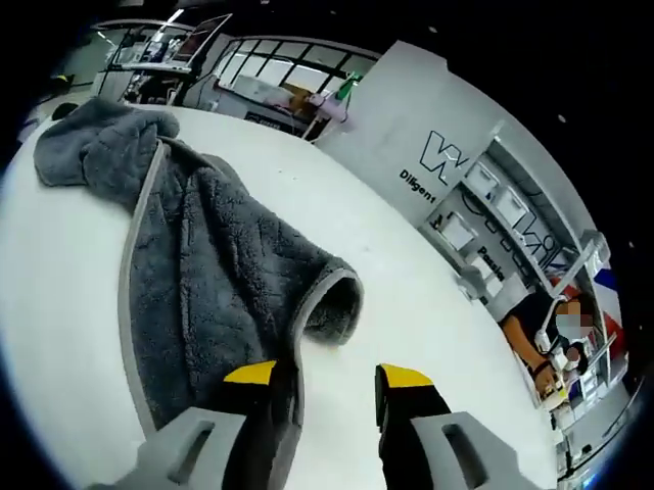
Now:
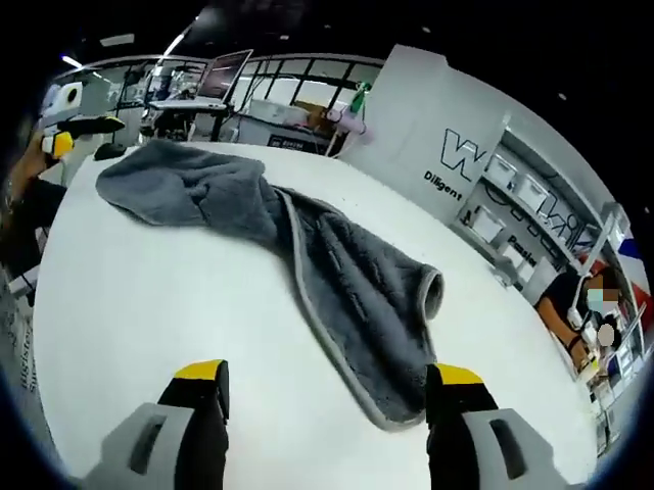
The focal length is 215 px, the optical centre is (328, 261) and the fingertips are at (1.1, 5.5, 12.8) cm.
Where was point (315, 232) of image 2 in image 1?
[182, 193]
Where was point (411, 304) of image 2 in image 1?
[285, 324]
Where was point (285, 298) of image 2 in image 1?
[113, 276]
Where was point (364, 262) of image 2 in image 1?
[222, 240]
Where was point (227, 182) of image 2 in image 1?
[111, 134]
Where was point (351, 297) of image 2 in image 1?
[181, 292]
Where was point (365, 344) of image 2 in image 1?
[180, 371]
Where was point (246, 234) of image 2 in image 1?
[114, 195]
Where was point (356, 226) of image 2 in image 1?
[229, 185]
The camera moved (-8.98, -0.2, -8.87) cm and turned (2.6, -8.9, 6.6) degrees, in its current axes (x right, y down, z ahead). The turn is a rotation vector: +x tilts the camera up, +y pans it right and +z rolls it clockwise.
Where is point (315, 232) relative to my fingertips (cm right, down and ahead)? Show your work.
In image 1: (182, 193)
Lens distortion: too large to triangulate
Depth by eye ≈ 25.4 cm
Right of the camera = (x - centre x) · depth / focal length = (315 - 328) · 25.4 / 215 = -1.5 cm
Down from the camera = (y - centre y) · depth / focal length = (232 - 261) · 25.4 / 215 = -3.4 cm
Offset = (right, down, depth) - fingertips = (-1.5, -3.4, 25.4) - (1.1, 5.5, 12.8) = (-2.6, -8.9, 12.6) cm
Would closing now pinch that exact spot? no
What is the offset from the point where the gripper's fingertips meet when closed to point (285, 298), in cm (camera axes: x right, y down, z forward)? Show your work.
In image 1: (113, 276)
Lens distortion: too large to triangulate
Depth by eye ≈ 19.5 cm
Right of the camera = (x - centre x) · depth / focal length = (285 - 328) · 19.5 / 215 = -3.9 cm
Down from the camera = (y - centre y) · depth / focal length = (298 - 261) · 19.5 / 215 = 3.4 cm
Offset = (right, down, depth) - fingertips = (-3.9, 3.4, 19.5) - (1.1, 5.5, 12.8) = (-5.0, -2.1, 6.7) cm
Would closing now pinch that exact spot? no
